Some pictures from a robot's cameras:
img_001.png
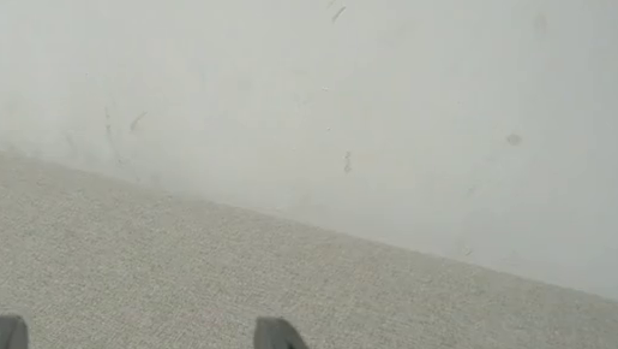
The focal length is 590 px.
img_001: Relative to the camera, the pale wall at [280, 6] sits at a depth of 53.8 centimeters.
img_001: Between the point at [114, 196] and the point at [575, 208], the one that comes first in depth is the point at [114, 196].
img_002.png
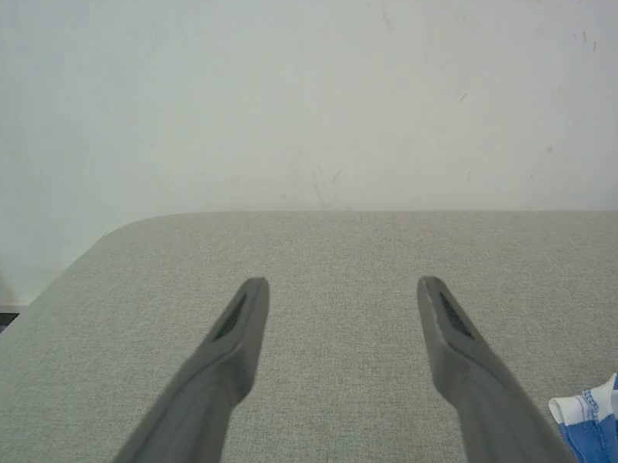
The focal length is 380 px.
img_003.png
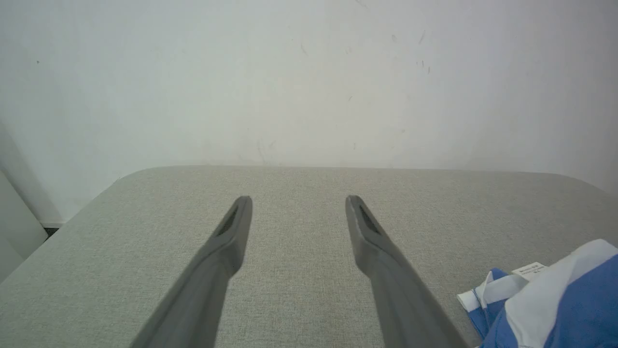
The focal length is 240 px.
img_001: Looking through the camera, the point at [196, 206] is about 46.9 centimeters away.
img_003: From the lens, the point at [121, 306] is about 24.3 centimeters away.
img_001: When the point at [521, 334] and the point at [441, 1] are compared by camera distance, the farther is the point at [441, 1].
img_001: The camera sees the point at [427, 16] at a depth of 51.2 centimeters.
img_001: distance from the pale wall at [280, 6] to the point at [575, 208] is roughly 29.0 centimeters
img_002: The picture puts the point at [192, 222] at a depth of 53.9 centimeters.
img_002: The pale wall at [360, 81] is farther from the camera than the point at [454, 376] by 49.4 centimeters.
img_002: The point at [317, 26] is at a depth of 53.7 centimeters.
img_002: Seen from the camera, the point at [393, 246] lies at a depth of 41.1 centimeters.
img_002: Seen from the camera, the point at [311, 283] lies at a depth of 37.0 centimeters.
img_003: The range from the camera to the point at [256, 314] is 23.5 centimeters.
